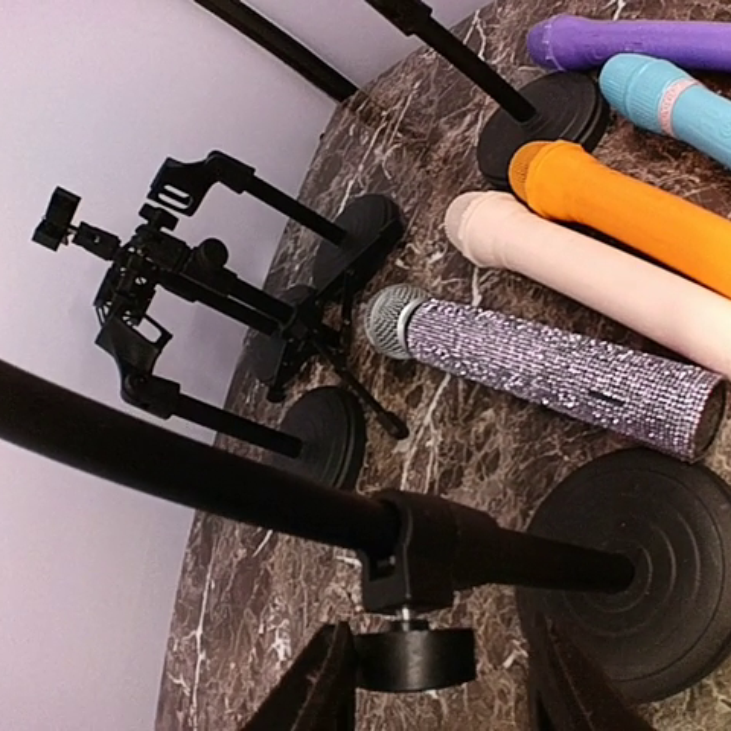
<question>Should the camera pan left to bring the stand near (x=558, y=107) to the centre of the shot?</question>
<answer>No.</answer>
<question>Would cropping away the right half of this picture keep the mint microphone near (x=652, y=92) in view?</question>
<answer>No.</answer>
